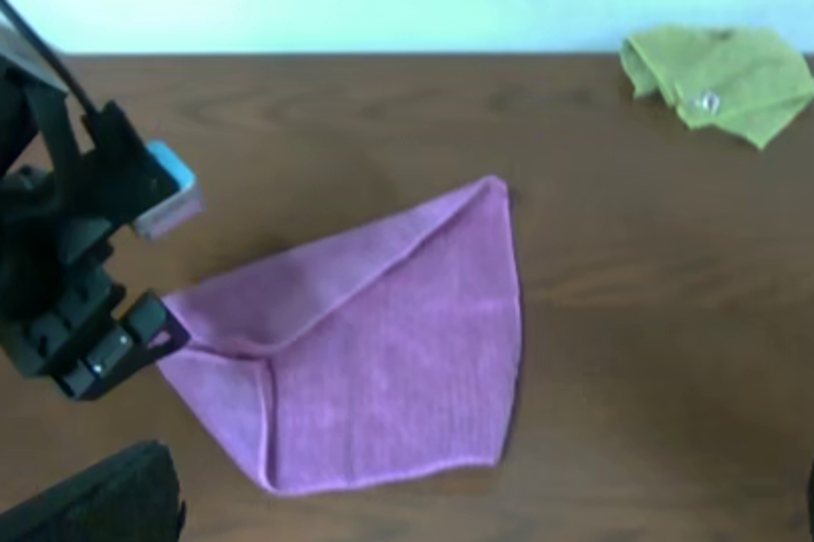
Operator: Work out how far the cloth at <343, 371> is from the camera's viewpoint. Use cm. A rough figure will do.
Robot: 51
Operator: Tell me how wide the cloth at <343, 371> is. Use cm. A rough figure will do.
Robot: 26
